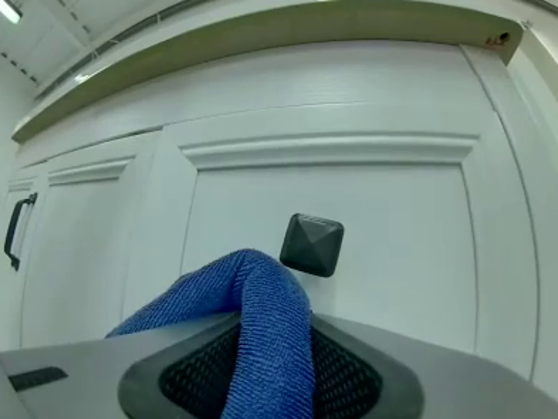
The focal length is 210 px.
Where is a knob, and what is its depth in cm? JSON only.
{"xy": [313, 243], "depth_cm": 10.5}
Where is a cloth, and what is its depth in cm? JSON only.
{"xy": [254, 389], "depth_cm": 6.5}
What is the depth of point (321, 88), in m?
0.155
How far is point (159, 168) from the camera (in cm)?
16.2
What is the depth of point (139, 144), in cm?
18.5
